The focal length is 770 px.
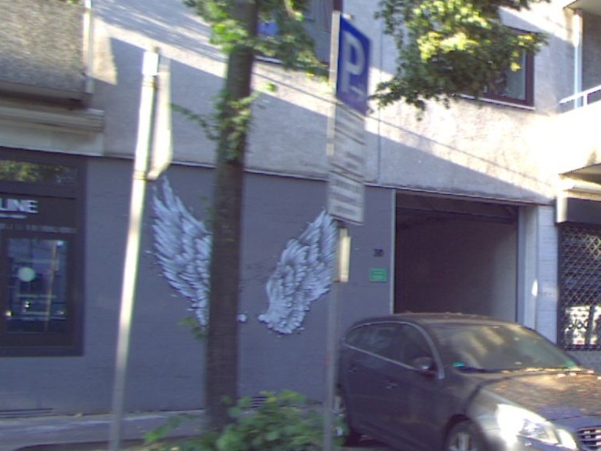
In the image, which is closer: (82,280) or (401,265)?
(82,280)

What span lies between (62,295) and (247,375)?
2.71m

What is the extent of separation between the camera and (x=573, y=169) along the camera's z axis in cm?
1421

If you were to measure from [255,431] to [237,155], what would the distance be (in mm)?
2188

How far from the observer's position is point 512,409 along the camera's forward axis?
5.80m

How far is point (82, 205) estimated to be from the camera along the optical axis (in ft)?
37.4

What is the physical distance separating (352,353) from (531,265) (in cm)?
666

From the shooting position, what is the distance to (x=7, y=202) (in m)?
11.1

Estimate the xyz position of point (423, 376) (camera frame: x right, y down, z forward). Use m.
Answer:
(1.09, 1.29, 6.77)

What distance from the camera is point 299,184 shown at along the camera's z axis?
12.4 meters

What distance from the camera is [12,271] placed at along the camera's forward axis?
11160mm

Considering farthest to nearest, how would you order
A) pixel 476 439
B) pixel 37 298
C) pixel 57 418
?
pixel 37 298, pixel 57 418, pixel 476 439

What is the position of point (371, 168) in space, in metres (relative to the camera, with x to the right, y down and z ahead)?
(1.18, -0.89, 12.82)

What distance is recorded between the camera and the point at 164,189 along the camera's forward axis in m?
11.7

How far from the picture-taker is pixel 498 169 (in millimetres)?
13674

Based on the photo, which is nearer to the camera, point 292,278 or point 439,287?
point 292,278

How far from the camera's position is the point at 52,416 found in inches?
423

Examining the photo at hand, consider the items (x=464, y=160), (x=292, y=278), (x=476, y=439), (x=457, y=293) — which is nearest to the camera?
(x=476, y=439)

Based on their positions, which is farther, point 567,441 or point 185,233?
point 185,233

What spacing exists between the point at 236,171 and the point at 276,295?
551cm

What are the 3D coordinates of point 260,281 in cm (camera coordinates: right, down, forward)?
(-56, 83, 1203)

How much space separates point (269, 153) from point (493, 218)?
16.7 feet

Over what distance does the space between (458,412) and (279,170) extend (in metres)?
6.56
